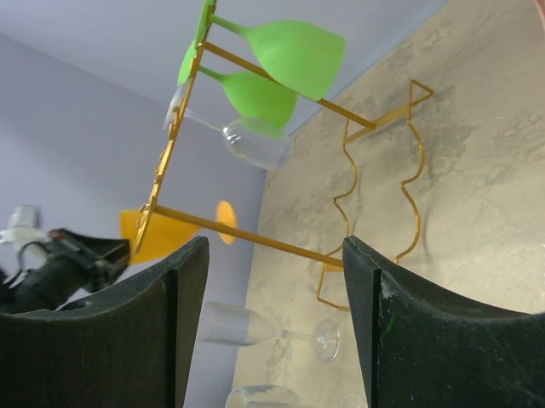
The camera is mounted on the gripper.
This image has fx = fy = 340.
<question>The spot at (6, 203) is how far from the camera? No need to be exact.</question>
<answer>72 centimetres</answer>
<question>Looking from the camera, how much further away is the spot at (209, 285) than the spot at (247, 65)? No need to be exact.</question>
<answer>42 centimetres</answer>
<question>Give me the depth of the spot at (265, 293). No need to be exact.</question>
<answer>78 centimetres</answer>
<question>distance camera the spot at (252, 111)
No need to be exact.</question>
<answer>50 centimetres</answer>
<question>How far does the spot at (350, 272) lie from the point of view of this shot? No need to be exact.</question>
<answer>14 centimetres</answer>
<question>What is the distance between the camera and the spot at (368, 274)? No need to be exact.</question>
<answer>11 centimetres</answer>
